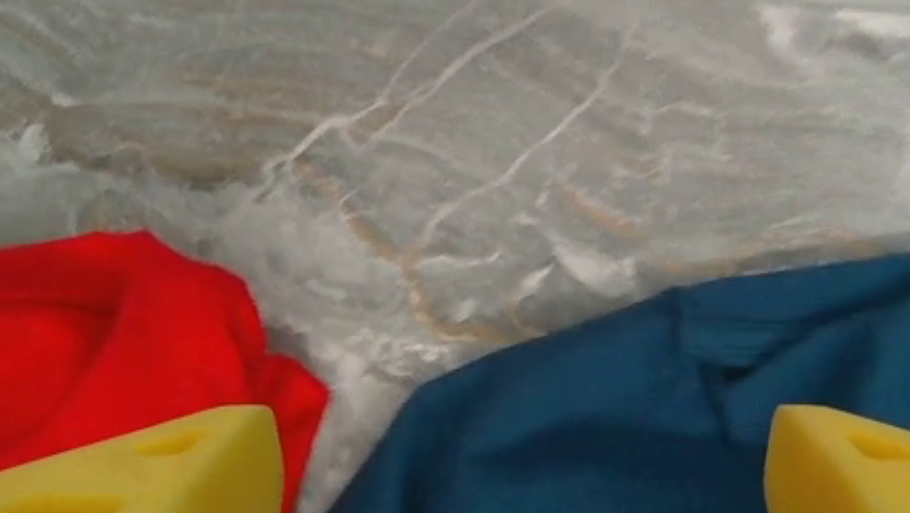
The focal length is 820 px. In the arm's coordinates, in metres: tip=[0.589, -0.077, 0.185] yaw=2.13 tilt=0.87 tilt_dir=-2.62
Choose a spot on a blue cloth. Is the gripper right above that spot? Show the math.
Blue cloth: at (565, 489)
Going straight down, the gripper lands at: (501, 488)
Gap right in the picture ≈ 0.017 m
Gap up in the picture ≈ 0.000 m
Picture right, in the arm's axes = (cos(yaw), sin(yaw)) = (cos(2.13), sin(2.13)) = (-0.531, 0.848)
Picture up, in the arm's axes = (-sin(yaw), cos(yaw)) = (-0.848, -0.531)
Move = gap right · picture right + gap up · picture up = 0.017 · (-0.531, 0.848) + 0.000 · (-0.848, -0.531) = (-0.009, 0.014) m
Goal = tip + move = (0.589, -0.077) + (-0.009, 0.014) = (0.580, -0.063) m
Length of the move = √((-0.009)² + 0.014²) = 0.017 m
Lined up (within 0.02 m)? 0.017 < 0.02, so yes
